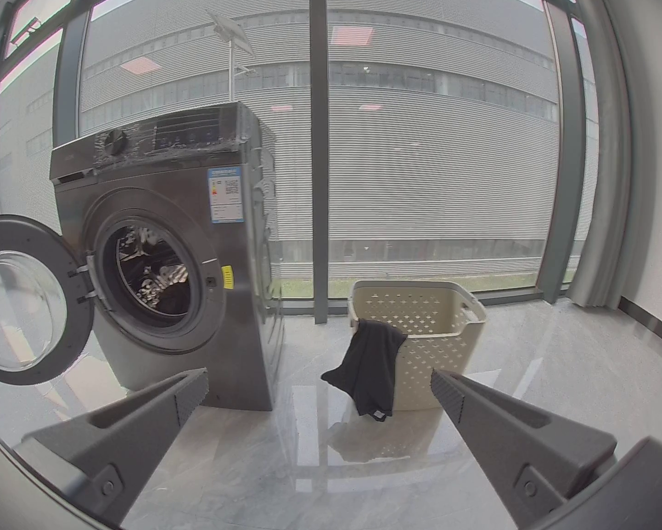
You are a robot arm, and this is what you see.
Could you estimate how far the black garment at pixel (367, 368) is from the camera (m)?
0.571 m
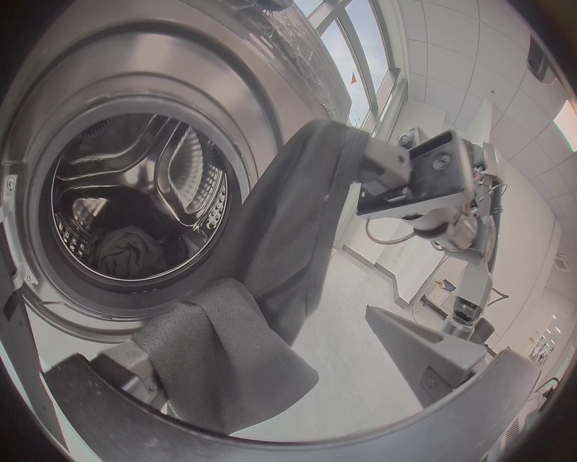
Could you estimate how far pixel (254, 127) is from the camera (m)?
0.185 m
